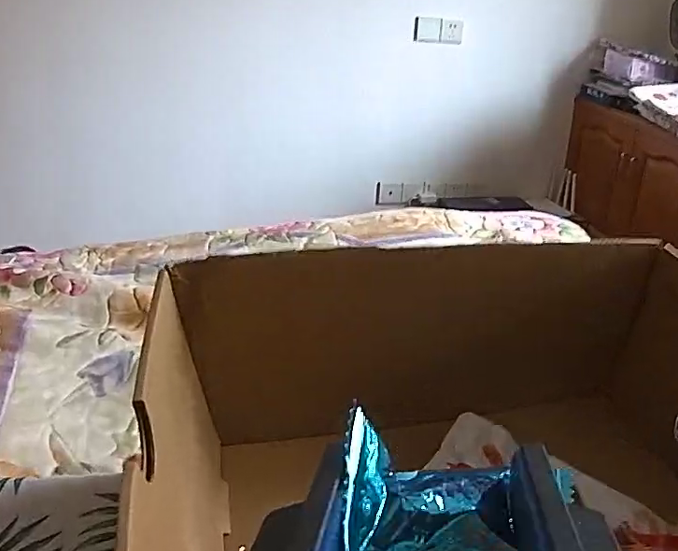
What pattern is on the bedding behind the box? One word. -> Floral
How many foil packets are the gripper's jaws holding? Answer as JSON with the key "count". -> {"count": 1}
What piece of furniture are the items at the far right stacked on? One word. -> Cabinet
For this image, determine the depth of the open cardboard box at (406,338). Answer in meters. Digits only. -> 0.32
